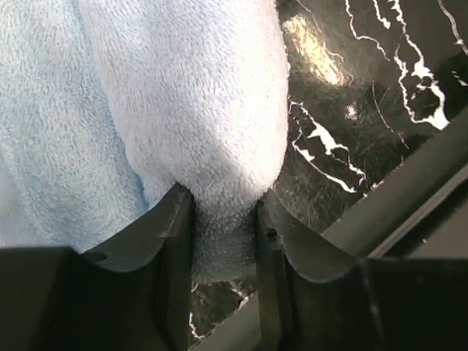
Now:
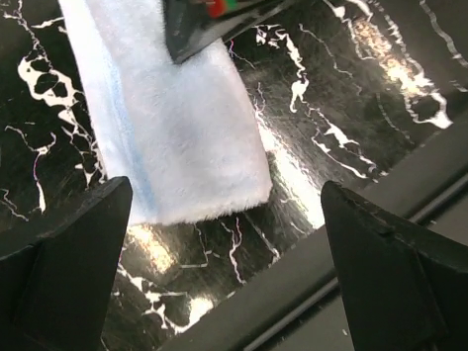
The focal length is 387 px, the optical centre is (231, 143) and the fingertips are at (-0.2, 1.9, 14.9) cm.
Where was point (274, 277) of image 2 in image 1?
[232, 329]
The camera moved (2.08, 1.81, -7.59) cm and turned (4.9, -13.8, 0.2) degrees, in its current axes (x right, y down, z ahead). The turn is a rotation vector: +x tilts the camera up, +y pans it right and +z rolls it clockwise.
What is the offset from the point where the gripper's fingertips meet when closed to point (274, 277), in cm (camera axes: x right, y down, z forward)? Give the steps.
In image 1: (232, 329)
Lens distortion: small
Without the rotation = (232, 329) rotated by (-4.9, 13.8, -0.2) degrees = (330, 378)
Parallax in y = 378 - 277 = 101 px
Pixels from centre = 378 - 143 = 235 px
Depth = (focal length × move down - pixels from centre × move ahead) / parallax = (387 × 1.81 - 235 × (-7.59)) / 101 = (700.47 - (-1783.65)) / 101 = 2484.12 / 101 = 24.6 cm
Right of the camera = (x - centre x) × depth / focal length = (274 - 231) × 24.6 / 387 = 2.7 cm
Down from the camera = (y - centre y) × depth / focal length = (277 - 143) × 24.6 / 387 = 8.5 cm
Offset = (right, down, depth) - fingertips = (2.7, 8.5, 24.6) - (-0.2, 1.9, 14.9) = (2.9, 6.6, 9.7) cm
Between the fingers? no
